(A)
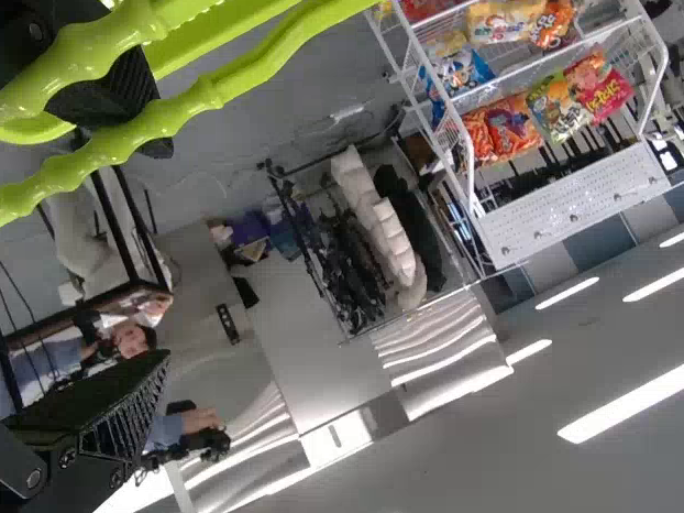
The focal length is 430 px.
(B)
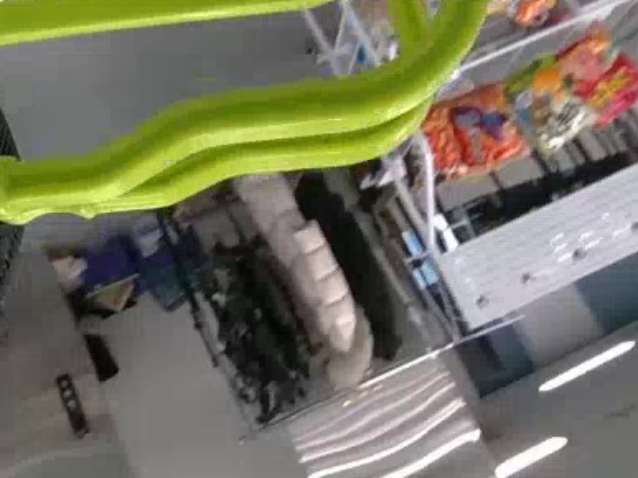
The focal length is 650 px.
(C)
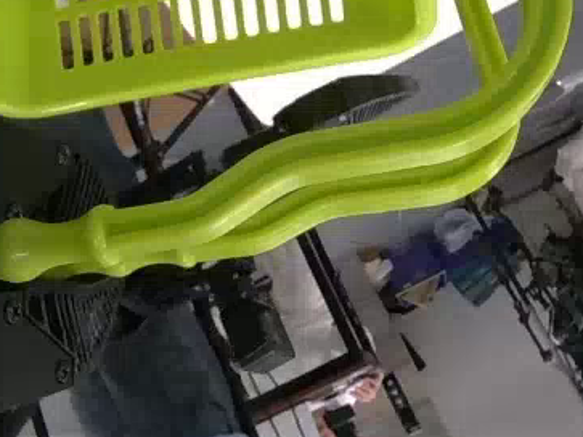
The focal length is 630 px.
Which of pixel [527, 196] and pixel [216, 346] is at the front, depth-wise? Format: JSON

{"result": "pixel [216, 346]"}

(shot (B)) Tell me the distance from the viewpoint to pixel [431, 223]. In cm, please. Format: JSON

{"result_cm": 159}

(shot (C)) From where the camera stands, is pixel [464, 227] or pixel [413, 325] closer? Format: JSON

{"result": "pixel [464, 227]"}

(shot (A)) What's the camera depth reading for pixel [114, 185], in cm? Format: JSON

{"result_cm": 215}

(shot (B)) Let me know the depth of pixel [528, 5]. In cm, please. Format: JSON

{"result_cm": 174}

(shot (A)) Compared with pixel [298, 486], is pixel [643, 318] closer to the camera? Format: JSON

{"result": false}

